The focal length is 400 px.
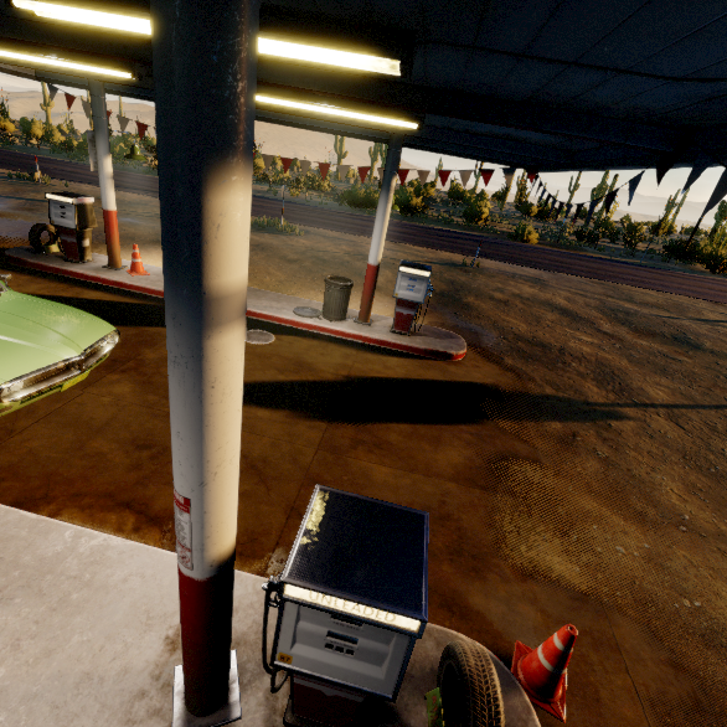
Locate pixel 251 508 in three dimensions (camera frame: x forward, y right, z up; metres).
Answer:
(4.29, -1.21, -1.55)

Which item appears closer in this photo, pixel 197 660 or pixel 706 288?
pixel 197 660

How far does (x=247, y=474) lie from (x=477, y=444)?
3.37m

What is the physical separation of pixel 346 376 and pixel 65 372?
4.13 metres

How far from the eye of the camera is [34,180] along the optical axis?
723 inches

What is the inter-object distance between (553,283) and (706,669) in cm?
1455

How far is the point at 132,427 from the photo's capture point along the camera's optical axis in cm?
510

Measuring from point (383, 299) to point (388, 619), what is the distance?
10.2 meters

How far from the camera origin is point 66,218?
29.5 feet

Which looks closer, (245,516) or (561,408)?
(245,516)

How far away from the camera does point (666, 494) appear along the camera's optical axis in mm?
5783

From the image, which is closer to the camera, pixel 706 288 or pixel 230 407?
pixel 230 407

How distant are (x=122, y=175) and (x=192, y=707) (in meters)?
30.8

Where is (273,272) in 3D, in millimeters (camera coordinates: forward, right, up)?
(12101, -2763, 2804)

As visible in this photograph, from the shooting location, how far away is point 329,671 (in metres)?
2.10

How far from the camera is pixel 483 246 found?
21.6 meters

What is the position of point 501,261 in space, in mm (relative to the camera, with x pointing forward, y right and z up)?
(18228, 6341, 4708)

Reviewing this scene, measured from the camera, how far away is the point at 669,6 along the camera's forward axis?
5.61 ft

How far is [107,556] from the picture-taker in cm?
334

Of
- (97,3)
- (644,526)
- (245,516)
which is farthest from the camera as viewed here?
(644,526)

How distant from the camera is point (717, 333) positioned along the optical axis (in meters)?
13.2

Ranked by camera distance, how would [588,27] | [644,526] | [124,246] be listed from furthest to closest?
1. [124,246]
2. [644,526]
3. [588,27]

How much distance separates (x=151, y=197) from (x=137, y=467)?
19.5m
